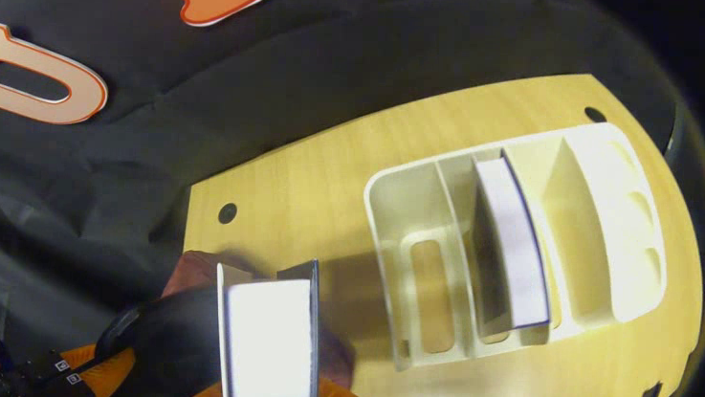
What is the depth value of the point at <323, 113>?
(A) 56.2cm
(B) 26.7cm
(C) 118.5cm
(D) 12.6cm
A
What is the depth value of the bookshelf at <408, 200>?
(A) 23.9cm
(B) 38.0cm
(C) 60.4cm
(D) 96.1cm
B
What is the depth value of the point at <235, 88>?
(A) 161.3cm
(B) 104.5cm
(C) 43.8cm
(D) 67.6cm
C
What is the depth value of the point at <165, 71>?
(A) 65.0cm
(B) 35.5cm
B
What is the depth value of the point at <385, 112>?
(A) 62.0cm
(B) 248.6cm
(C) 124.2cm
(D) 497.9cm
A
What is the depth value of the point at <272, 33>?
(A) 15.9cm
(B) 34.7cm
B
